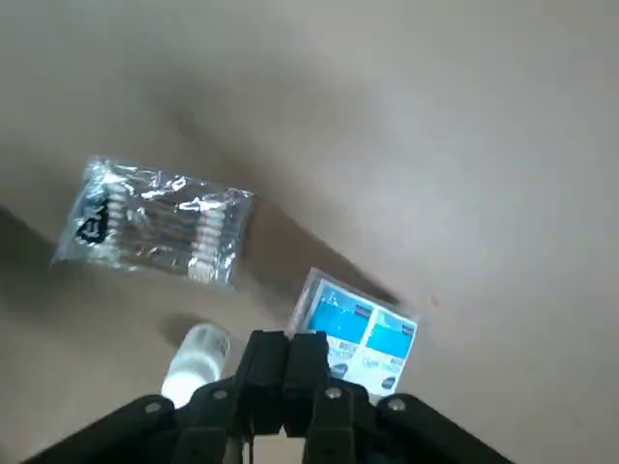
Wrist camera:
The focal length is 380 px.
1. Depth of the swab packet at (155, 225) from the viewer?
24.9cm
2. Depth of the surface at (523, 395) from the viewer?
29.5cm
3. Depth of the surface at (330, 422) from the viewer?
8.9cm
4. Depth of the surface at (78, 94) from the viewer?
22.7cm
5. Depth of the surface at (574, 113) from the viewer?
23.6cm
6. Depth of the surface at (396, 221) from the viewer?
25.3cm
